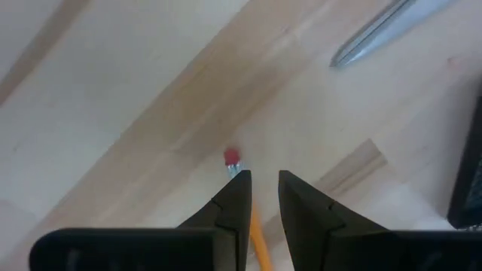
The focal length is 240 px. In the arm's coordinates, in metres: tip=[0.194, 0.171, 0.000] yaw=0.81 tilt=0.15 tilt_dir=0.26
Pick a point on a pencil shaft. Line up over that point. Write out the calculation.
Pencil shaft: pixel (260, 237)
Where the gripper would land: (259, 162)
Gap right in the picture ≈ 0.002 m
Gap up in the picture ≈ -0.050 m
Picture right, in the arm's axes = (cos(yaw), sin(yaw)) = (cos(0.81), sin(0.81)) = (0.689, 0.724)
Picture up, in the arm's axes = (-sin(yaw), cos(yaw)) = (-0.724, 0.689)
Move = gap right × picture right + gap up × picture up = 0.002 × (0.689, 0.724) + (-0.050) × (-0.724, 0.689) = (0.038, -0.033) m
Goal = tip + move = (0.194, 0.171) + (0.038, -0.033) = (0.232, 0.138) m
Length of the move = √(0.038² + (-0.033)²) = 0.050 m
Already lined up (within 0.02 m)? 0.050 ≥ 0.02, so no
